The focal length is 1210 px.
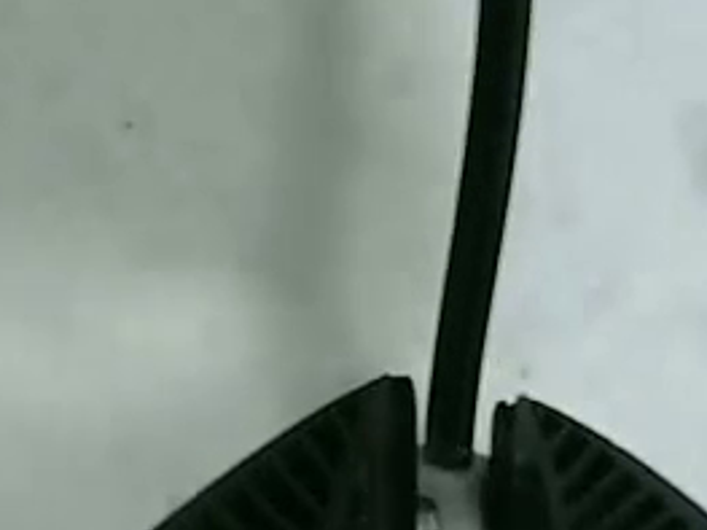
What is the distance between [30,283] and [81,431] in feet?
0.062

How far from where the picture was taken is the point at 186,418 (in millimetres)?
149

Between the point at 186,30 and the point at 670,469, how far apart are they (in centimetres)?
7.7

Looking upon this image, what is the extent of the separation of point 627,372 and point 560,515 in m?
0.035

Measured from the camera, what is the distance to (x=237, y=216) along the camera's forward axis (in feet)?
0.464

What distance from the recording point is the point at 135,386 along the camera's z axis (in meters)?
0.148

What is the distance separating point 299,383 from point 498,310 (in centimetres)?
2.5

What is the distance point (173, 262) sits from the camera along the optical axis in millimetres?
143

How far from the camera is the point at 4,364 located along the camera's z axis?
14.8cm

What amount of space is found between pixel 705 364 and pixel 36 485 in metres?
0.082

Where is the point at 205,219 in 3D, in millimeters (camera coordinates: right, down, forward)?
(-17, -5, 142)

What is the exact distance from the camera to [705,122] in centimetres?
13.4

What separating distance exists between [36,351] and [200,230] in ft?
0.080

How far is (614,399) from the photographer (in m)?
0.144

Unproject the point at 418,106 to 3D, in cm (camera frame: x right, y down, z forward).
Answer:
(0.7, -1.8, 13.6)

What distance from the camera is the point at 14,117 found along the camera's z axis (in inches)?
5.52

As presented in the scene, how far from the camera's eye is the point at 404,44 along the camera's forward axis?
0.441 ft

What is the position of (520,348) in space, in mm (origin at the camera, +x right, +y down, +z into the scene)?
(20, 10, 143)
